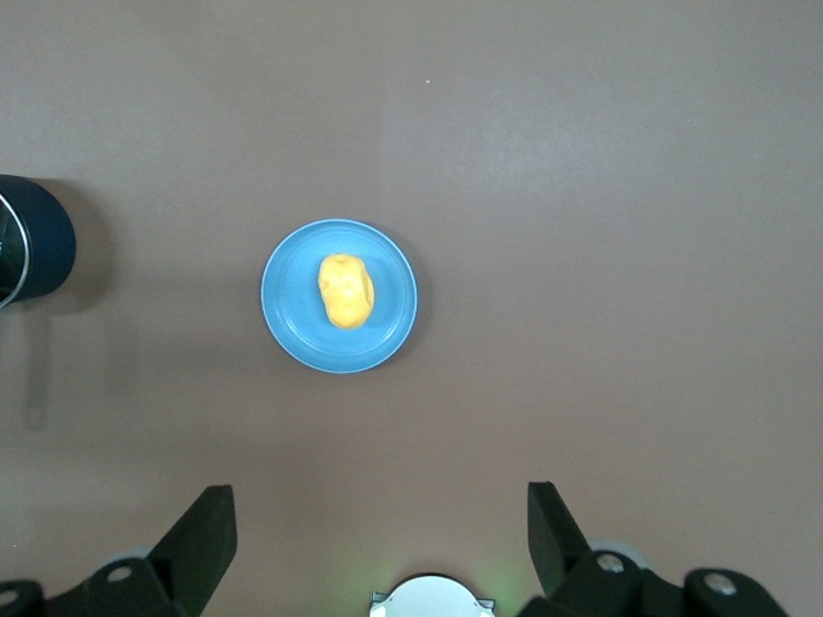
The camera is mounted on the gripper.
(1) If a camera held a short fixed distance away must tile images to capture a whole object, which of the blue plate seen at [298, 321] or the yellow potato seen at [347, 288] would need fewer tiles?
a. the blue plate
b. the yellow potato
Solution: b
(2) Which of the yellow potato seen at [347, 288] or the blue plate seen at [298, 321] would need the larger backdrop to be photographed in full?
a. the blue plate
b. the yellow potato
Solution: a
